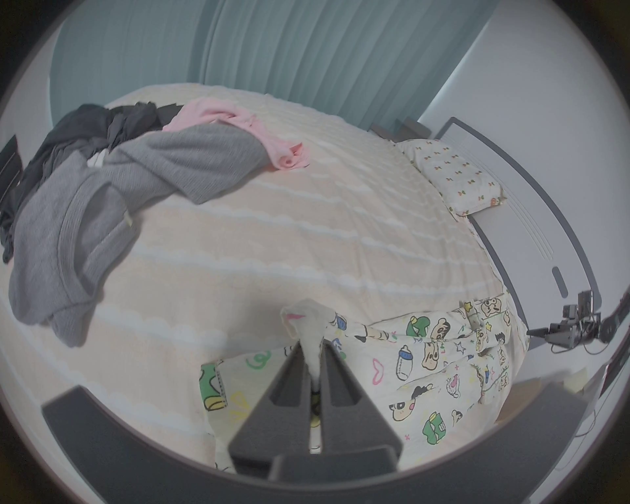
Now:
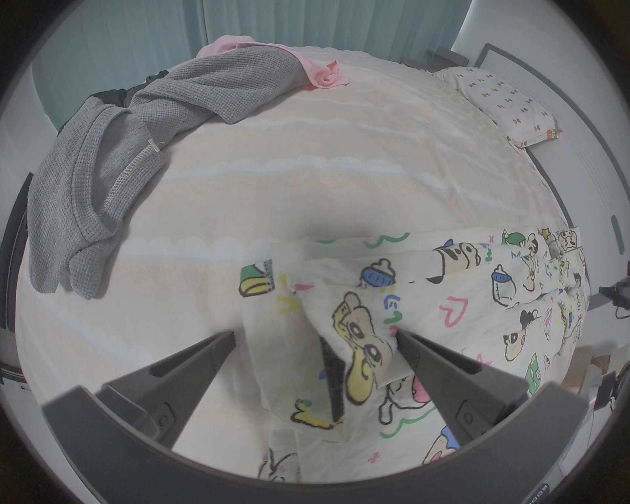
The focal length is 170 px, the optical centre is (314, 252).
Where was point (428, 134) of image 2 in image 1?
[361, 230]
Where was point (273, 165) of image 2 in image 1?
[224, 265]
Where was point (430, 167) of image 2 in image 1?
[351, 267]
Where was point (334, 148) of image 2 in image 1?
[274, 252]
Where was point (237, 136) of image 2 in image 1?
[199, 221]
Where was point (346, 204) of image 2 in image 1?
[273, 307]
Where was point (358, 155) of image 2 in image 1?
[291, 260]
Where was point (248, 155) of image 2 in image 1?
[206, 248]
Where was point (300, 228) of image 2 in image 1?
[237, 325]
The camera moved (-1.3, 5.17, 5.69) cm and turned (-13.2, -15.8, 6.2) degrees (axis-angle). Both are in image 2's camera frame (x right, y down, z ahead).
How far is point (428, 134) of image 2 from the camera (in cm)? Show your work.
In image 1: (361, 230)
Lens distortion: too large to triangulate
Estimated depth ≈ 17.6 cm
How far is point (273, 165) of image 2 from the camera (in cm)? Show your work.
In image 1: (224, 265)
Lens distortion: too large to triangulate
Estimated depth ≈ 12.9 cm
